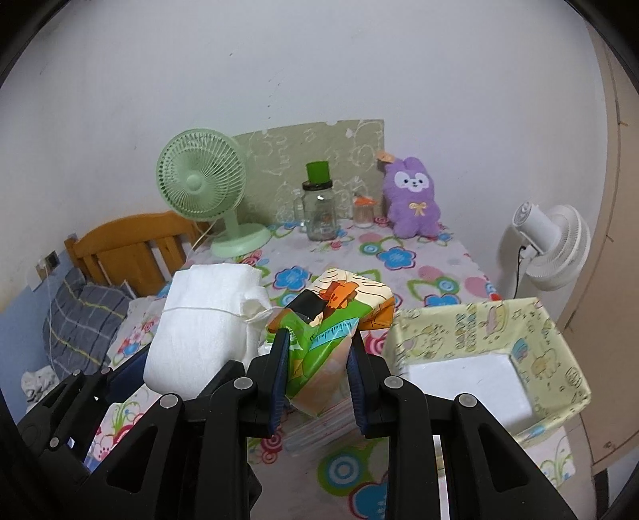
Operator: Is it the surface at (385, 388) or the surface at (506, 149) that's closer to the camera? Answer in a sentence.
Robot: The surface at (385, 388) is closest.
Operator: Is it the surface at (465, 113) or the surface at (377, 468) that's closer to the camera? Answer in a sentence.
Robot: The surface at (377, 468) is closest.
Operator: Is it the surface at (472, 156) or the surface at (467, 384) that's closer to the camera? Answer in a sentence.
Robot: The surface at (467, 384) is closest.
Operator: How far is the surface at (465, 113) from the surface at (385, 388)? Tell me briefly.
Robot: Straight line: 754 mm.
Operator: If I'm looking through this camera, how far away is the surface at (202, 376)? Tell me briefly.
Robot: 108 mm or so.
